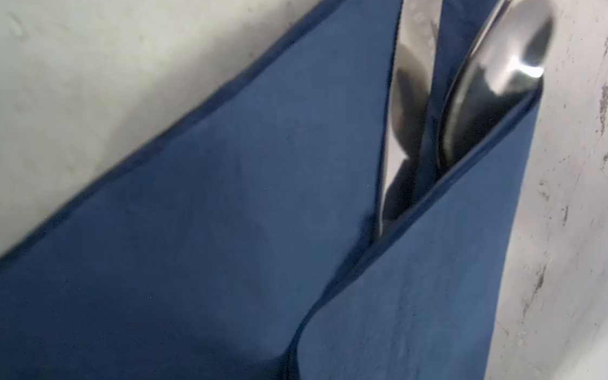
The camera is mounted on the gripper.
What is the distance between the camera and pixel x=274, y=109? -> About 0.080 m
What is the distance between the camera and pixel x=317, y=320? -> About 0.091 m
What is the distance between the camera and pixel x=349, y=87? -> About 0.092 m
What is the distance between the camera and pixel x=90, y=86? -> About 0.063 m
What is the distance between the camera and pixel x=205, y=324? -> About 0.075 m
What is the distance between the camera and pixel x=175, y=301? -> About 0.071 m
